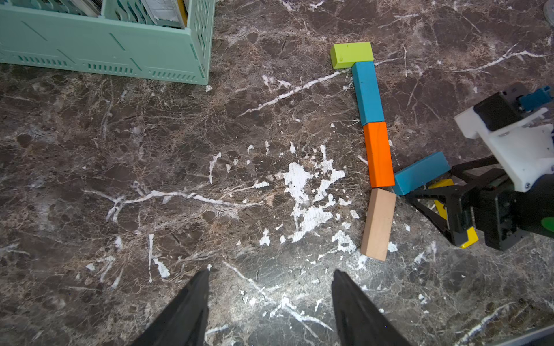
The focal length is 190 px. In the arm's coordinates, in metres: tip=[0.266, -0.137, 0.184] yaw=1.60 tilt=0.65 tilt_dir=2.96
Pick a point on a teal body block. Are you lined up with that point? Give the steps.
Teal body block: at (364, 76)
Where the gripper would land if lowered vertically: (251, 235)
Offset right in the picture ≈ 0.166 m
Offset up in the picture ≈ 0.215 m
Picture right, in the arm's axes = (cos(yaw), sin(yaw)) = (cos(1.60), sin(1.60)) = (-0.029, 1.000)
Picture up, in the arm's axes = (-sin(yaw), cos(yaw)) = (-1.000, -0.029)
Move = offset right × picture right + offset up × picture up = 0.166 × (-0.029, 1.000) + 0.215 × (-1.000, -0.029) = (-0.220, 0.160) m
New position = tip + move = (0.266, -0.137) + (-0.220, 0.160) = (0.046, 0.023) m
Length of the move = √((-0.220)² + 0.160²) = 0.272 m
Lined up (within 0.02 m)? 0.272 ≥ 0.02, so no
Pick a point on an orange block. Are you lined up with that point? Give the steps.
Orange block: at (379, 160)
Where the gripper would land if lowered vertically: (251, 235)
Offset right in the picture ≈ 0.183 m
Offset up in the picture ≈ 0.096 m
Picture right, in the arm's axes = (cos(yaw), sin(yaw)) = (cos(1.60), sin(1.60)) = (-0.029, 1.000)
Picture up, in the arm's axes = (-sin(yaw), cos(yaw)) = (-1.000, -0.029)
Move = offset right × picture right + offset up × picture up = 0.183 × (-0.029, 1.000) + 0.096 × (-1.000, -0.029) = (-0.101, 0.180) m
New position = tip + move = (0.266, -0.137) + (-0.101, 0.180) = (0.165, 0.043) m
Length of the move = √((-0.101)² + 0.180²) = 0.206 m
Lined up (within 0.02 m)? 0.206 ≥ 0.02, so no
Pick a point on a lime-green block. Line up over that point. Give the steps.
Lime-green block: at (347, 53)
Where the gripper would land if lowered vertically: (251, 235)
Offset right in the picture ≈ 0.141 m
Offset up in the picture ≈ 0.248 m
Picture right, in the arm's axes = (cos(yaw), sin(yaw)) = (cos(1.60), sin(1.60)) = (-0.029, 1.000)
Picture up, in the arm's axes = (-sin(yaw), cos(yaw)) = (-1.000, -0.029)
Move = offset right × picture right + offset up × picture up = 0.141 × (-0.029, 1.000) + 0.248 × (-1.000, -0.029) = (-0.252, 0.134) m
New position = tip + move = (0.266, -0.137) + (-0.252, 0.134) = (0.014, -0.003) m
Length of the move = √((-0.252)² + 0.134²) = 0.285 m
Lined up before the move (within 0.02 m)? 0.285 ≥ 0.02, so no
